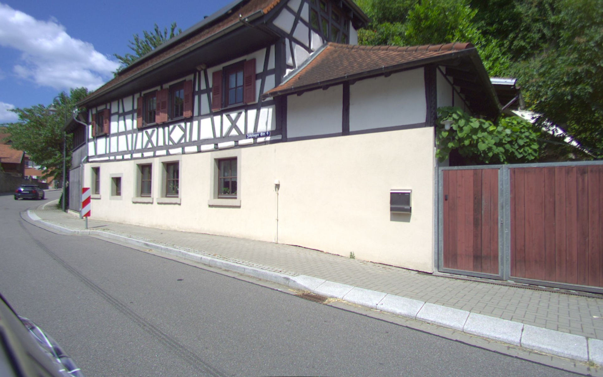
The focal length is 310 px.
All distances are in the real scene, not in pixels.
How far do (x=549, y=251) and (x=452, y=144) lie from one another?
7.27 feet

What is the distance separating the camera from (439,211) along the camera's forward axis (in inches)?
227

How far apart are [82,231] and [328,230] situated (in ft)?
28.8

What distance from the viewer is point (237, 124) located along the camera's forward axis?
8.94m

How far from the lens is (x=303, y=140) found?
7456 millimetres

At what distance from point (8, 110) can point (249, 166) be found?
19816mm

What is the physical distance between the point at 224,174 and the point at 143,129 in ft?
14.7

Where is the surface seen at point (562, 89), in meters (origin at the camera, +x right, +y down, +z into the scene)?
(4.79, -1.72, 5.65)

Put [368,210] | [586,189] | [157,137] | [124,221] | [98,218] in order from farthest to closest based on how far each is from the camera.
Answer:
[98,218] > [124,221] > [157,137] > [368,210] > [586,189]

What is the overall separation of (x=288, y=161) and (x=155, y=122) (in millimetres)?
6387

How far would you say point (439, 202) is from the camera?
5.75 metres

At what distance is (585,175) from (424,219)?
2364 millimetres

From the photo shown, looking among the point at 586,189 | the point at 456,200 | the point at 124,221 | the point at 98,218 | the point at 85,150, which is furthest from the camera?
the point at 85,150

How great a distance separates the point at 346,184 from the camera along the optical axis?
6.73 m

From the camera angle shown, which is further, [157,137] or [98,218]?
[98,218]

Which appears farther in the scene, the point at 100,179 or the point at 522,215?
the point at 100,179

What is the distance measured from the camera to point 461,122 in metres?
5.59

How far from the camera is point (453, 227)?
5637mm

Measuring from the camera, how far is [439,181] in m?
5.77

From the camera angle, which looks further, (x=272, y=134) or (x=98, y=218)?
(x=98, y=218)

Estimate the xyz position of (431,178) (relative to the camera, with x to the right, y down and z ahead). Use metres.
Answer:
(2.47, -0.16, 5.75)

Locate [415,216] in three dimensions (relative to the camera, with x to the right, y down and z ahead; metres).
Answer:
(2.24, 0.53, 5.88)

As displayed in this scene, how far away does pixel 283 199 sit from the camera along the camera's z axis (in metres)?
7.76
